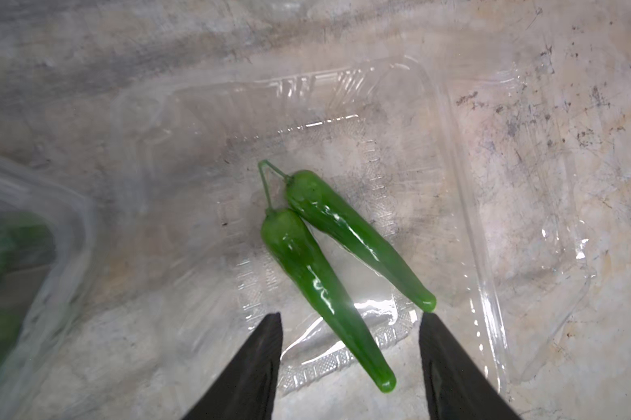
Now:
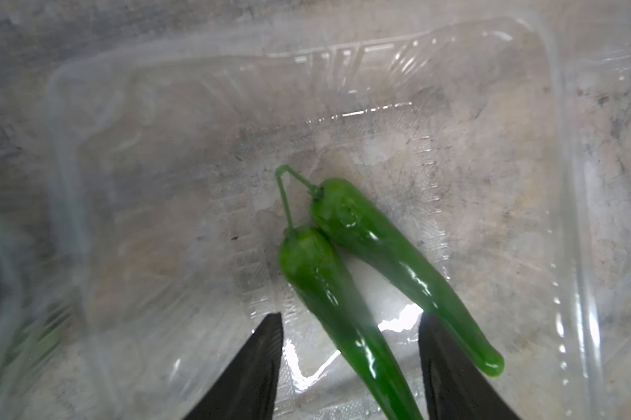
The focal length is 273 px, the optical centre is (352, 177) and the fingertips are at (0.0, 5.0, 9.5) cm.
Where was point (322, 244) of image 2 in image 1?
[295, 218]
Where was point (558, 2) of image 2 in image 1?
[459, 41]
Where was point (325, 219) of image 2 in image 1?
[296, 199]
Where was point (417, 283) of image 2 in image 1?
[370, 251]
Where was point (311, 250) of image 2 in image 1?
[287, 222]
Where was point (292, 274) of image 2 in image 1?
[273, 243]
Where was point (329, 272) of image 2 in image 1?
[301, 241]
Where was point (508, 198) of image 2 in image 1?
[436, 185]
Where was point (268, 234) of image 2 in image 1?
[252, 220]
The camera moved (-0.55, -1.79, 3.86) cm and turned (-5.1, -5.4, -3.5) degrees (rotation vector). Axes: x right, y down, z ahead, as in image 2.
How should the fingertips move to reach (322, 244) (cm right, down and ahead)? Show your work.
Match in image 1: (295, 218)
Lens distortion: small
Corrected for the turn = (295, 218) rotated by (5.1, 5.4, 3.5) degrees = (320, 190)
Disparity in y = 190 - 244 = -54 px
Pixels from centre = 190 - 177 = 13 px
Depth = (focal length * move down - pixels from centre * move ahead) / disparity = (273 * (-1.79) - 13 * 3.86) / (-54) = (-488.67 - 50.18) / (-54) = -538.85 / (-54) = 10.0 cm
Right of the camera = (x - centre x) * depth / focal length = (322 - 352) * 10.0 / 273 = -1.1 cm
Down from the camera = (y - centre y) * depth / focal length = (244 - 177) * 10.0 / 273 = 2.5 cm
From the fingertips = (right, down, depth) - fingertips = (-1.1, 2.5, 10.0) - (0.0, 5.0, 9.5) = (-1.1, -2.5, 0.5) cm
Between the fingers? no
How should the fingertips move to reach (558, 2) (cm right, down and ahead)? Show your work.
Match in image 1: (459, 41)
Lens distortion: small
Corrected for the turn = (459, 41) rotated by (5.1, 5.4, 3.5) degrees = (506, 10)
Disparity in x = 506 - 558 = -52 px
Pixels from centre = 506 - 352 = 154 px
Depth = (focal length * move right - pixels from centre * move ahead) / disparity = (273 * (-0.55) - 154 * 3.86) / (-52) = (-150.15 - 594.44) / (-52) = -744.59 / (-52) = 14.3 cm
Right of the camera ~ 10.8 cm
Down from the camera ~ -8.6 cm
From the fingertips = (right, down, depth) - fingertips = (10.8, -8.6, 14.3) - (0.0, 5.0, 9.5) = (10.8, -13.6, 4.8) cm
Between the fingers? no
